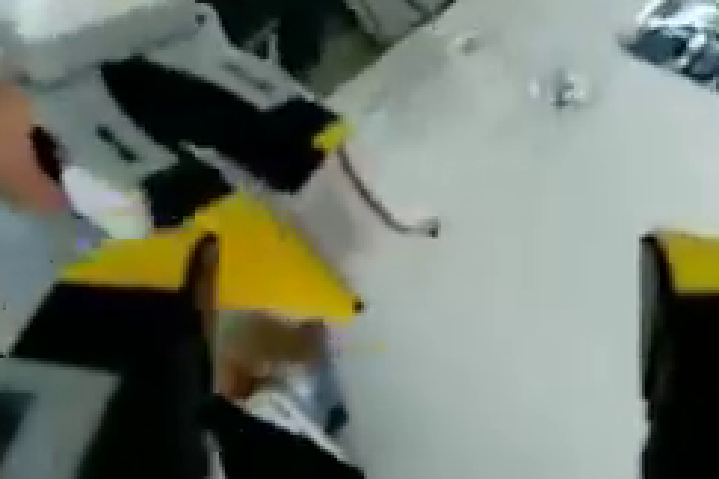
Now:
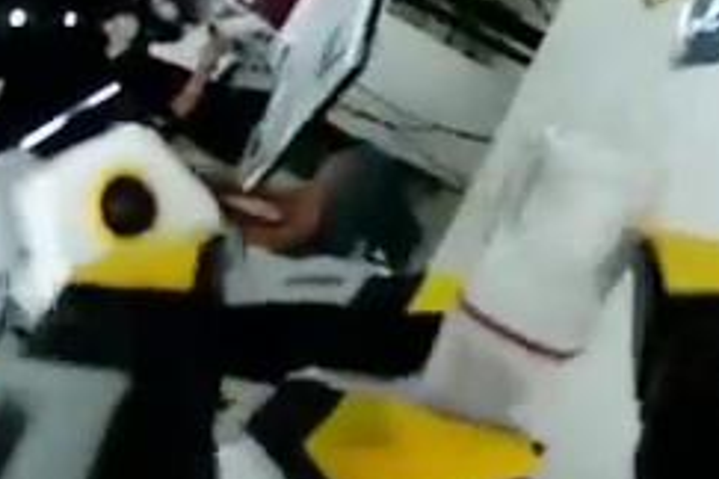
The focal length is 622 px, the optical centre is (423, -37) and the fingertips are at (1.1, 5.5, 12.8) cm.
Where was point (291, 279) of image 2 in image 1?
[228, 65]
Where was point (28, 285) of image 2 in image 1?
out of view
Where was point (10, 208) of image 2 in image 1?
out of view
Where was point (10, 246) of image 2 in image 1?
out of view
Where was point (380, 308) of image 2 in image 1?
[289, 128]
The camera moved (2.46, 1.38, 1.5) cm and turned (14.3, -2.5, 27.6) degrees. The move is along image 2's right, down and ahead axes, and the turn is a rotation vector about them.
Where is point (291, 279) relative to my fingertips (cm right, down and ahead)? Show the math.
Same point in image 1: (228, 65)
Lens distortion: too large to triangulate
Depth ≈ 18.7 cm
Right of the camera ≈ -4.5 cm
Down from the camera ≈ 10.7 cm
Offset = (right, down, depth) - fingertips = (-4.5, 10.7, 18.7) - (1.1, 5.5, 12.8) = (-5.6, 5.2, 5.9) cm
Between the fingers? no
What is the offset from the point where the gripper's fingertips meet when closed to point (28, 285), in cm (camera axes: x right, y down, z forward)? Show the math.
Same point in image 1: out of view, so can't triangulate
Depth ≈ 14.4 cm
Right of the camera ≈ -12.2 cm
Down from the camera ≈ 10.0 cm
Offset = (right, down, depth) - fingertips = (-12.2, 10.0, 14.4) - (1.1, 5.5, 12.8) = (-13.3, 4.5, 1.6) cm
Between the fingers? no
